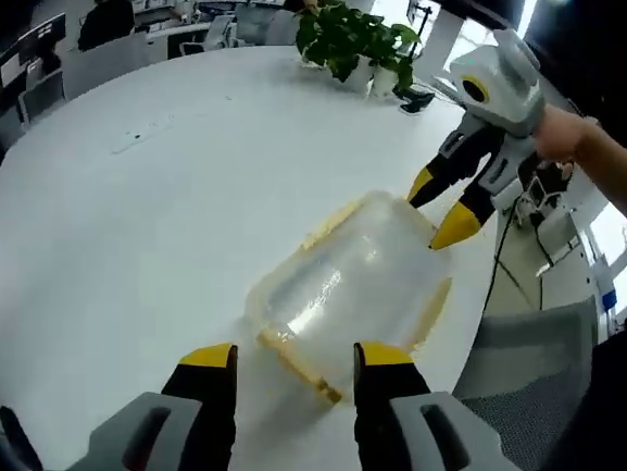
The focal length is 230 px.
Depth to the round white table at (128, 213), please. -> It's about 8.3 in away.
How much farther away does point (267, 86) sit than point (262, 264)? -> Point (267, 86) is 10.2 in farther back.
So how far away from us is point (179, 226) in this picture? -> The depth is 8.8 in.
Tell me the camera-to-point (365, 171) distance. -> Roughly 13.9 in.
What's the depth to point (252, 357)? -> Depth: 6.8 in.
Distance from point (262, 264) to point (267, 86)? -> Estimated: 19.0 in.
